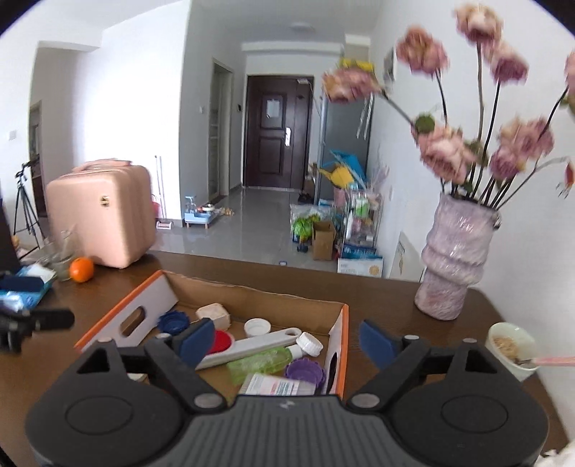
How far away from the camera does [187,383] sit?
0.062 m

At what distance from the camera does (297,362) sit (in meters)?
0.334

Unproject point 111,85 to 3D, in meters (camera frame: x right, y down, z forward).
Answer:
(-1.998, -1.958, 2.025)

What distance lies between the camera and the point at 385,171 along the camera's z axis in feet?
6.128

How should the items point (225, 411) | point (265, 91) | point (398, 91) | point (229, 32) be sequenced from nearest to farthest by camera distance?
point (225, 411) < point (398, 91) < point (229, 32) < point (265, 91)

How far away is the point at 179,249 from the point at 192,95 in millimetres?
1673

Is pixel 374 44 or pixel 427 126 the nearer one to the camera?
pixel 427 126

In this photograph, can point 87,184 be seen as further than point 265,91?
No

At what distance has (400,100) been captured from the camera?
142.3 centimetres

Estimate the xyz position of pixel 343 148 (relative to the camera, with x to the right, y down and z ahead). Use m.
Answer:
(0.580, -1.187, 2.644)

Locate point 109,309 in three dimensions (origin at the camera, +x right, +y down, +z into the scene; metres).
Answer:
(-0.337, 0.094, 0.413)

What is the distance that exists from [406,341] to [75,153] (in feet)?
12.684

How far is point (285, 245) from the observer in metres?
2.552

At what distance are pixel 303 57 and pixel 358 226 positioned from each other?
11.311ft

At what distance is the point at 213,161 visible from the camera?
11.397 ft

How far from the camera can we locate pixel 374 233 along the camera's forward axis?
6.370ft

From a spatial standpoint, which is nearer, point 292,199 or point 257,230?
point 257,230

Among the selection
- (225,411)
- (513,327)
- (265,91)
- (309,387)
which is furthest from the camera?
(265,91)

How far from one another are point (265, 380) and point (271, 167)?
14.708 ft

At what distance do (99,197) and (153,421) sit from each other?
22.64 inches

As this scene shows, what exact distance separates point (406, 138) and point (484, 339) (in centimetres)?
135.3

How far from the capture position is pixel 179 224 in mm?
2750

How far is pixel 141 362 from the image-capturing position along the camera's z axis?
0.078m
